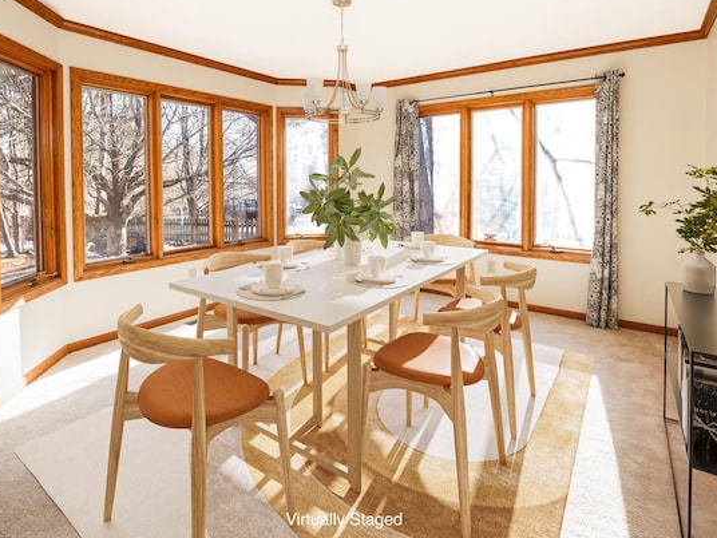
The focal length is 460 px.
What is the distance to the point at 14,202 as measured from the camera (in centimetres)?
311

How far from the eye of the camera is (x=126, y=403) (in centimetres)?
165

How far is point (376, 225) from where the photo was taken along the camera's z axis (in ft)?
7.87

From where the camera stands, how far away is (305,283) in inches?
88.7

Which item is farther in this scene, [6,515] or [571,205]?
[571,205]

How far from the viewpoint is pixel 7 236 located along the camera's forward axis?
3053mm

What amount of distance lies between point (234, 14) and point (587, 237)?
3.72 metres

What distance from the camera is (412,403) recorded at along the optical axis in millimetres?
2749

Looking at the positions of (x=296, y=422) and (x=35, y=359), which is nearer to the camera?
(x=296, y=422)

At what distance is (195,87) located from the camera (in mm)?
4459

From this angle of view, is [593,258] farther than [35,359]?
Yes

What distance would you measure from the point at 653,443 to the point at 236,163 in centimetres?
439

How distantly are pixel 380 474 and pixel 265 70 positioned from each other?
13.9ft

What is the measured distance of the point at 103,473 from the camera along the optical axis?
81.3 inches

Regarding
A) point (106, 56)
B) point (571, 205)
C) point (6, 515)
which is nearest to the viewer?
point (6, 515)

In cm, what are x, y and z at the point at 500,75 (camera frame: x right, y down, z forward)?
(146, -199, 480)

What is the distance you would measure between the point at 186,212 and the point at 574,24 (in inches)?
149

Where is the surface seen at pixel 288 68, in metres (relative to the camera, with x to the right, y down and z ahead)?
(-0.74, -2.09, 4.83)

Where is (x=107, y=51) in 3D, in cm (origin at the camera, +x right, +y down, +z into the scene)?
(-206, -179, 374)

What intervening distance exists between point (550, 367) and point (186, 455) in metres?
2.50

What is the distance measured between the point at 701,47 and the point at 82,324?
5506 mm

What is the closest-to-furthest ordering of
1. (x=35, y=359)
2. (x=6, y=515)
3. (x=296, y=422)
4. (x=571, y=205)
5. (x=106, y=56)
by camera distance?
1. (x=6, y=515)
2. (x=296, y=422)
3. (x=35, y=359)
4. (x=106, y=56)
5. (x=571, y=205)

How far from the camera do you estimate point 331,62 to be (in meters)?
4.58
